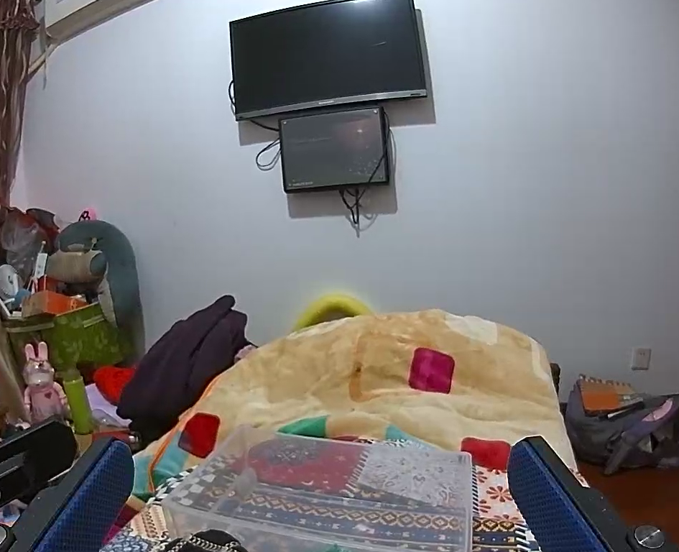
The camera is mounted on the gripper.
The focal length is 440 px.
1. Estimate depth: the spot at pixel (440,517).
0.41 m
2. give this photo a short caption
clear plastic container on a colorful bed
3. Estimate depth: the backpack at (627,425).
1.18 m
4. In this image, is the spot at pixel (56,306) over 0.8 m away from the camera?
Yes
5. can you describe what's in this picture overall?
it's a bedroom with a bed covered in a yellowish blanket and patterned fabric, with a clear plastic container resting on top in front of the gripper. a tv and a smaller dark panel hang on the plain wall, with some loose cables. there's a clutter of bags, clothes and a pink bunny figure on the left, and a grey bag on the right.
6. quick q: the point at (404,374) farther from cam than the spot at pixel (19,352)?
No
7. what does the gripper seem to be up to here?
probably handling the clear plastic container on the bed
